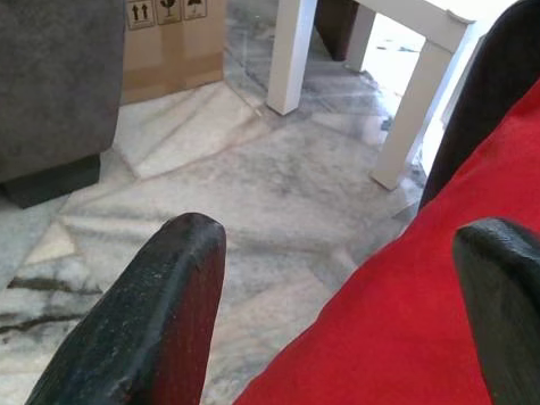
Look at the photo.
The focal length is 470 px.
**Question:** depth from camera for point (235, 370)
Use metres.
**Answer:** Point (235, 370) sits about 0.622 m away.

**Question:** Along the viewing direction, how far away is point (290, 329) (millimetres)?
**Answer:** I'd estimate 662 mm.

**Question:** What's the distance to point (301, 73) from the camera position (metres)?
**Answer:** 0.914 m or so.

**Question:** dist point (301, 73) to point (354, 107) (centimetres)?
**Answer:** It comes to 16.7 cm.

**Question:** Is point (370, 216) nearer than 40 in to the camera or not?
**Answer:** Yes.

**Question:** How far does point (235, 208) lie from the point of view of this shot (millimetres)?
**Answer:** Approximately 801 mm.

